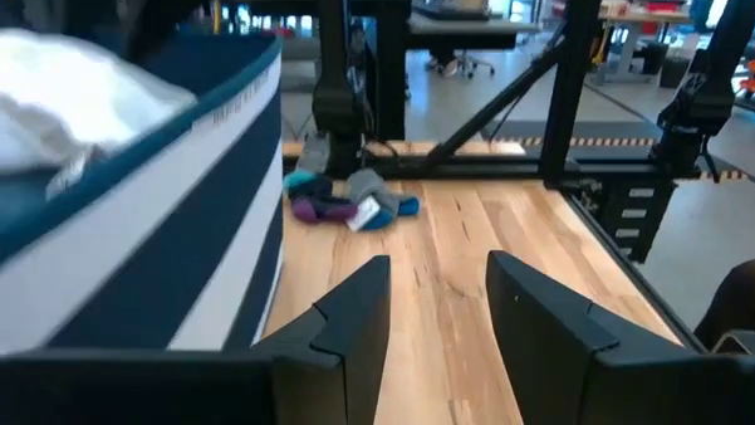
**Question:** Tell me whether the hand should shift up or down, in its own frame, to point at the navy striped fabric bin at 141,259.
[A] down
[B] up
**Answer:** A

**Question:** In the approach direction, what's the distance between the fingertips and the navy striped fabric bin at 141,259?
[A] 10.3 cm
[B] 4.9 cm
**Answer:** B

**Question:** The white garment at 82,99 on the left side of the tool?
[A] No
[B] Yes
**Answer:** B

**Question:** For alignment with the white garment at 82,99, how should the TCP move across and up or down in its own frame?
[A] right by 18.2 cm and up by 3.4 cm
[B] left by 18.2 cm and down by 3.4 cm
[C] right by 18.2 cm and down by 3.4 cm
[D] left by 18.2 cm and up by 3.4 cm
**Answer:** D

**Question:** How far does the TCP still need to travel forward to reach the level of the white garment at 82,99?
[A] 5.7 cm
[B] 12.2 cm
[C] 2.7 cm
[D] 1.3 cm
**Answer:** B

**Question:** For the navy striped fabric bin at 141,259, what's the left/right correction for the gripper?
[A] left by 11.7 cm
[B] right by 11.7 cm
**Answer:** A

